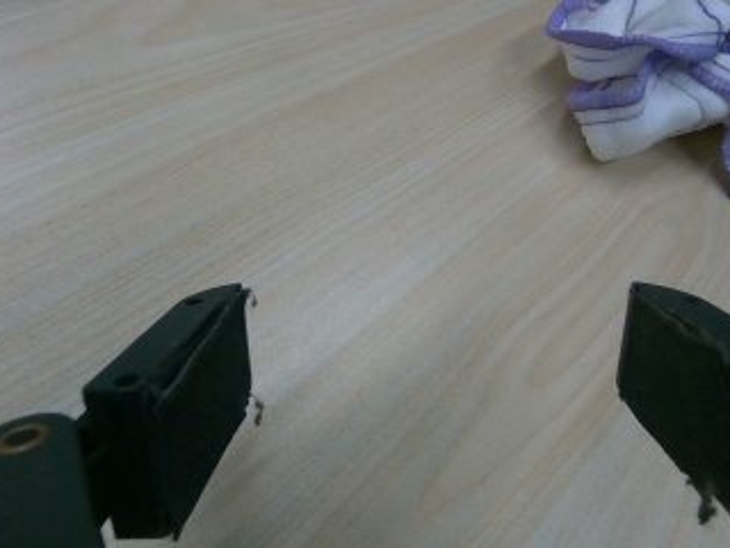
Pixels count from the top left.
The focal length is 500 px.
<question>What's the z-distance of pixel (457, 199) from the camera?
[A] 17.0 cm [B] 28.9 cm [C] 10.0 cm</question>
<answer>[A] 17.0 cm</answer>
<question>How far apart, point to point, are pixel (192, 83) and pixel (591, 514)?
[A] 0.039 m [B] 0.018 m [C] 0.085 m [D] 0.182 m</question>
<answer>[D] 0.182 m</answer>
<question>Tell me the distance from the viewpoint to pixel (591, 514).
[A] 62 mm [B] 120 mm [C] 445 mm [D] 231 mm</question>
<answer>[B] 120 mm</answer>
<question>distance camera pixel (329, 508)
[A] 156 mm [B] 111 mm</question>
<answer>[B] 111 mm</answer>
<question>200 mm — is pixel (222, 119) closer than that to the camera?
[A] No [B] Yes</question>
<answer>[B] Yes</answer>
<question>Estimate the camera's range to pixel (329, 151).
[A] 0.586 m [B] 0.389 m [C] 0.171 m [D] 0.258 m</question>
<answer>[C] 0.171 m</answer>
